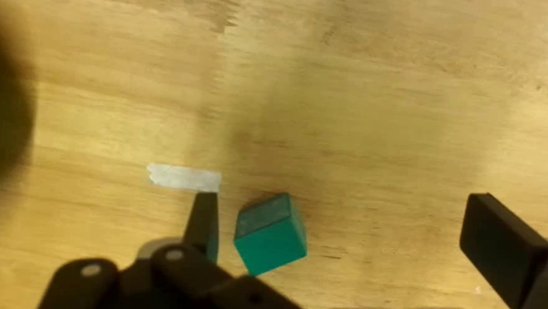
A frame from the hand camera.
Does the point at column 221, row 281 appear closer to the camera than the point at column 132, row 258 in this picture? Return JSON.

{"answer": true}

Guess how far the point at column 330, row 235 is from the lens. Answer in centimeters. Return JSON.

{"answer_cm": 26.6}

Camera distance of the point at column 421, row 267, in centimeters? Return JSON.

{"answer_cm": 27.2}

